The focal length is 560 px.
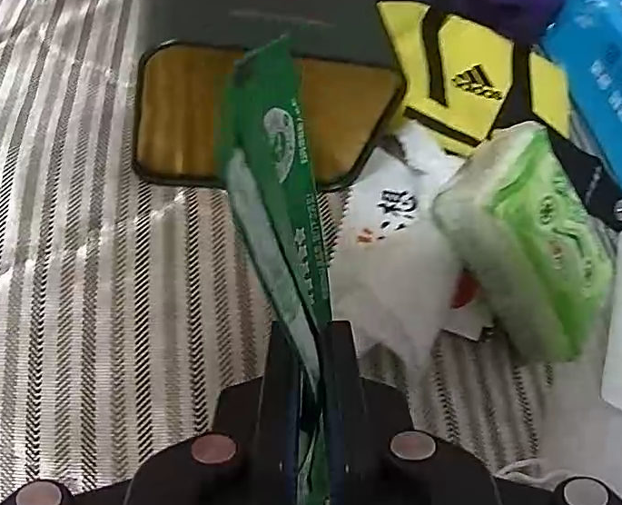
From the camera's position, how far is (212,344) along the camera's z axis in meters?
0.164

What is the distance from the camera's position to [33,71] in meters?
0.194

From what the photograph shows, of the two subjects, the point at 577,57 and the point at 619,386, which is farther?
the point at 577,57

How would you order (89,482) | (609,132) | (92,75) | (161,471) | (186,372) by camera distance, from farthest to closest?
(609,132) > (92,75) > (186,372) > (89,482) > (161,471)

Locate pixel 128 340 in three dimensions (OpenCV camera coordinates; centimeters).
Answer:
(-5.3, 2.6, 15.7)

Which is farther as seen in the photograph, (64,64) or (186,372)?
(64,64)

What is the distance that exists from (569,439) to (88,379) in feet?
0.538

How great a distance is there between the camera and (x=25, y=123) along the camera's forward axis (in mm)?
182

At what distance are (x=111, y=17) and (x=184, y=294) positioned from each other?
13.7 centimetres

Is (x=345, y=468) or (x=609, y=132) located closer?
(x=345, y=468)

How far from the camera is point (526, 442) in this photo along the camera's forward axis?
6.94 inches

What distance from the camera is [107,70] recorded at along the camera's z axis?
0.673ft

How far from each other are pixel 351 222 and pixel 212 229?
0.163 feet

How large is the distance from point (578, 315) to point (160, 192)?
0.149 meters

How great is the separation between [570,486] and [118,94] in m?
0.196

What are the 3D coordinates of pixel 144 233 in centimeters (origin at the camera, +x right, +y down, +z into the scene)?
(-5.4, -0.5, 17.5)

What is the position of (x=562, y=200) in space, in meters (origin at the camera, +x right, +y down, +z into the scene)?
(0.088, -0.017, 0.180)

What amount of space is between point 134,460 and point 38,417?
2.9 centimetres

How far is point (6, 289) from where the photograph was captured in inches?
5.97

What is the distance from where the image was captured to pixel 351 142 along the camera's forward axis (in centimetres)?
18.3

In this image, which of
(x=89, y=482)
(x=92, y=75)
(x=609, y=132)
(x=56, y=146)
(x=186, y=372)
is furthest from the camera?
(x=609, y=132)

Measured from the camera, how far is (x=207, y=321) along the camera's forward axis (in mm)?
167

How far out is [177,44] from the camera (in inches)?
5.35
